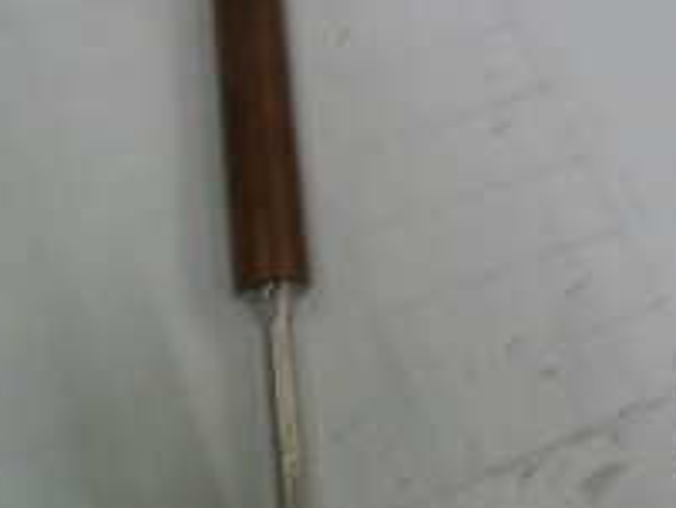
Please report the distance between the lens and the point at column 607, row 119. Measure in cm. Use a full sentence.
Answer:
Looking through the camera, the point at column 607, row 119 is about 18.9 cm away.
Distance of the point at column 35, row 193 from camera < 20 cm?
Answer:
Yes.
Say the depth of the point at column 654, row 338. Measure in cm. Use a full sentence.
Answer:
The distance from the camera to the point at column 654, row 338 is 17.4 cm.
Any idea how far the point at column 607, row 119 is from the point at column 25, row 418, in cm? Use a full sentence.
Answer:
Going straight from the point at column 607, row 119 to the point at column 25, row 418 covers 15.4 cm.
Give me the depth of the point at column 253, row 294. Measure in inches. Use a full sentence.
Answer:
The z-distance from the camera to the point at column 253, row 294 is 6.3 in.
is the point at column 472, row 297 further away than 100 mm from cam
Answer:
Yes.
